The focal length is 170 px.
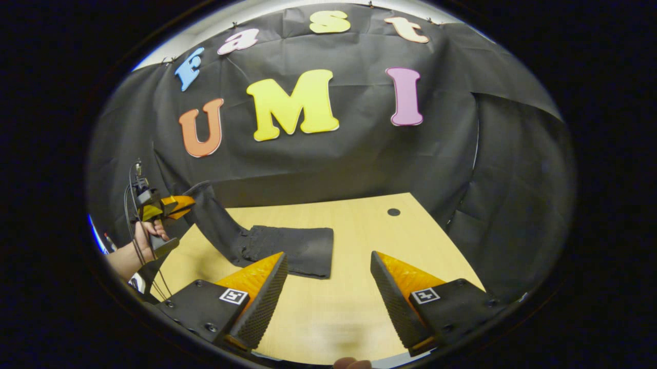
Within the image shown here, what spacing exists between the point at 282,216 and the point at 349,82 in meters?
0.70

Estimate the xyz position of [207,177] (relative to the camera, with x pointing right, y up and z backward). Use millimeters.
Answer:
(-632, 68, -678)

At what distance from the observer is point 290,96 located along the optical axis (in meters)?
0.55

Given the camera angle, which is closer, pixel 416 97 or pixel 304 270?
pixel 304 270

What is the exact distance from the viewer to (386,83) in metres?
0.51

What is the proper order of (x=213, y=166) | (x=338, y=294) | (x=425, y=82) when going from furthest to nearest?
(x=213, y=166) > (x=425, y=82) > (x=338, y=294)

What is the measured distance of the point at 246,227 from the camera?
619 mm

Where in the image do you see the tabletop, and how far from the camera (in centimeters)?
[359,303], 29.4 centimeters

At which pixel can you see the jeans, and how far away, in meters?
(287,249), 0.465 meters

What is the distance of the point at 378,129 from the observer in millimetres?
606

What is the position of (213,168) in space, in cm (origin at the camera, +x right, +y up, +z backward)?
(-57.8, 11.5, -66.6)

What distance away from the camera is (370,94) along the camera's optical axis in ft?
1.78

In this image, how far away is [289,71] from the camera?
1.635ft

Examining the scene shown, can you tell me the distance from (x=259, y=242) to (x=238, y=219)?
0.28 metres

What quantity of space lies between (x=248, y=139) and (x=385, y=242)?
0.70 meters

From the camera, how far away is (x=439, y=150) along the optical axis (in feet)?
2.10

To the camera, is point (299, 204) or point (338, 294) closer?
point (338, 294)

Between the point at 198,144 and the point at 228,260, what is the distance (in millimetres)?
634

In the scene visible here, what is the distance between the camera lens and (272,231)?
0.54m
